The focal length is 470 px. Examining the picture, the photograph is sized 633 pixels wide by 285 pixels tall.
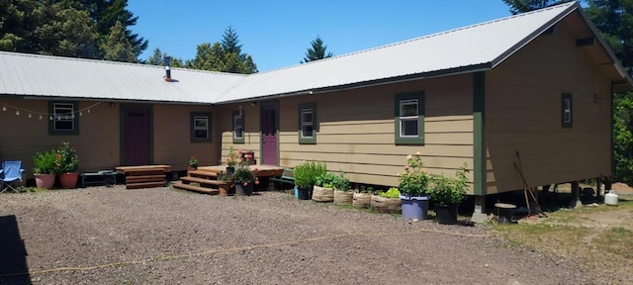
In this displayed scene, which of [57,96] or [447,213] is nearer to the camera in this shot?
[447,213]

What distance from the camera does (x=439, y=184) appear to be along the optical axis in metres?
8.66

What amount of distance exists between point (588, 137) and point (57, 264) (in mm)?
12792

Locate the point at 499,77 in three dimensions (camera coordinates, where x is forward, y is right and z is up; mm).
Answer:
(9523, 3701, 1307)

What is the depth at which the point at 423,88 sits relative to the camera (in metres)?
10.1

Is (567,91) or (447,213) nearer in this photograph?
(447,213)

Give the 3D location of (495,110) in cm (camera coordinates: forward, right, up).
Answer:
(938, 354, 64)

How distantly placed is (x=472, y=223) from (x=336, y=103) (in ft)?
16.0

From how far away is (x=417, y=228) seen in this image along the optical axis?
812cm

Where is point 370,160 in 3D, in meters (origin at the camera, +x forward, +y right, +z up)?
(11.28, 1.29, -0.44)

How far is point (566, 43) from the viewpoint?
1173cm

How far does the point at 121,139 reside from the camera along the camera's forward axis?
49.5ft

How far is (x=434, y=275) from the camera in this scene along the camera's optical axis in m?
5.33

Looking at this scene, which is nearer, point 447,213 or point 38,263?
point 38,263

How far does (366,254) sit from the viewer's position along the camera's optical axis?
20.2 ft

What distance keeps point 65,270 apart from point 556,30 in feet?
36.1

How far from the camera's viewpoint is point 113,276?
16.7 ft

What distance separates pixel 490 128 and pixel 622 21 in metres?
23.0

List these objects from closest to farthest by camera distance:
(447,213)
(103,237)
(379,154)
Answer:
(103,237)
(447,213)
(379,154)

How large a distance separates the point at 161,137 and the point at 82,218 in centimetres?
731

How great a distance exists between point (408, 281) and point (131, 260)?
3.31 meters

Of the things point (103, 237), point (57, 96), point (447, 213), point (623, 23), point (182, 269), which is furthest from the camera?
point (623, 23)

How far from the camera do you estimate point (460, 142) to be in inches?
367
